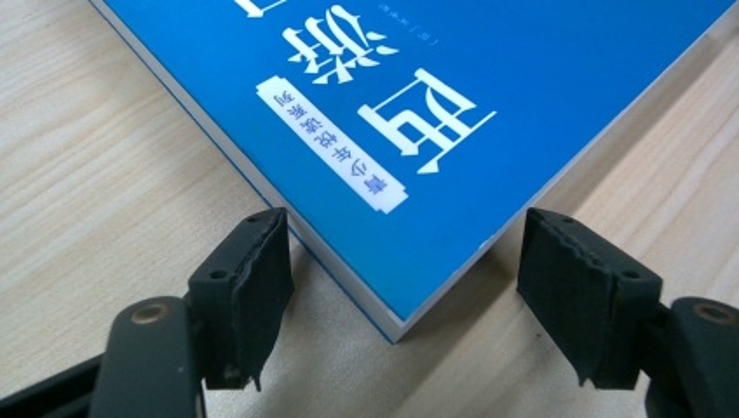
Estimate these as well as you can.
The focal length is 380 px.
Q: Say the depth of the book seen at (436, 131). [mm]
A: 94 millimeters
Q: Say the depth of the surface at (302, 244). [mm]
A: 111 millimeters
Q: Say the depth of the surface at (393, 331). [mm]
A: 90 millimeters
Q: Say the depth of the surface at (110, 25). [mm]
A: 152 millimeters
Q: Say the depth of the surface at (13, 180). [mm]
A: 126 millimeters
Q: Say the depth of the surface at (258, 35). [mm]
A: 109 millimeters
